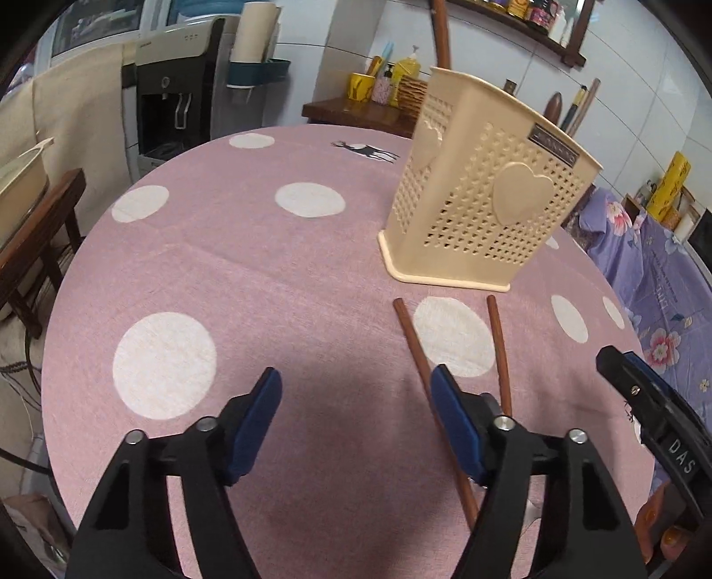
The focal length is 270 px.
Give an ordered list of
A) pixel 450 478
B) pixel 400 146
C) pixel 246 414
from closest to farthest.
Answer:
pixel 246 414, pixel 450 478, pixel 400 146

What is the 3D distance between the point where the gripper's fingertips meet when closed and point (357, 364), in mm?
25

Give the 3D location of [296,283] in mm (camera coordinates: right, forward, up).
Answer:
(-41, 183, 9)

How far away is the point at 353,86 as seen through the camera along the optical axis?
0.736 m

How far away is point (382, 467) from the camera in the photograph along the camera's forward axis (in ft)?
0.390

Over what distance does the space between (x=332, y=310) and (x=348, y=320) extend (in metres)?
0.013

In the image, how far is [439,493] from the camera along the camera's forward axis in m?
0.113

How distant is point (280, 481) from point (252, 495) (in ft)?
0.051

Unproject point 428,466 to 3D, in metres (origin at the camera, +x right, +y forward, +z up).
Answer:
(0.039, 0.123, -0.091)

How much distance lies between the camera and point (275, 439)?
117 millimetres

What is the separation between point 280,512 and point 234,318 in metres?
0.113

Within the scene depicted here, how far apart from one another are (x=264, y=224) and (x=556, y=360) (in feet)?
0.947

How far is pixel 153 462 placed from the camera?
5.2cm

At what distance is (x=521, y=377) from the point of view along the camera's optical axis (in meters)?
0.176

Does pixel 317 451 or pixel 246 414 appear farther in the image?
pixel 317 451

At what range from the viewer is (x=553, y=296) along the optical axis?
10.32 inches

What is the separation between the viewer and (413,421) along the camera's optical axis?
139 mm

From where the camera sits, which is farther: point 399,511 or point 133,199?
point 133,199

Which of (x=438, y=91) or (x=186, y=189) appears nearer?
(x=438, y=91)

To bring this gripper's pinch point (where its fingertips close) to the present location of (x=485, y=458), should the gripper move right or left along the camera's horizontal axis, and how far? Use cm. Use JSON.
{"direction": "right", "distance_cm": 3.7}

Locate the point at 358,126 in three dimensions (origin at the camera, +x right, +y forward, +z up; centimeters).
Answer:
(0.6, 59.8, 43.6)

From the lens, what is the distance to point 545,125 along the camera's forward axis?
0.108 metres

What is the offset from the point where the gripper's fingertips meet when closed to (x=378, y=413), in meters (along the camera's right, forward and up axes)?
(0.012, 0.008, -0.028)

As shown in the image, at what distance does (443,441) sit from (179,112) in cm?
83.4

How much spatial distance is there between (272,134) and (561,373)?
1.623 feet

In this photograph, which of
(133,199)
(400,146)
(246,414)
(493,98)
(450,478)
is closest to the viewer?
(246,414)

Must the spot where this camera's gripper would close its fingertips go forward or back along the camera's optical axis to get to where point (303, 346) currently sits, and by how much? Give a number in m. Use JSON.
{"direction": "forward", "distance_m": 0.024}
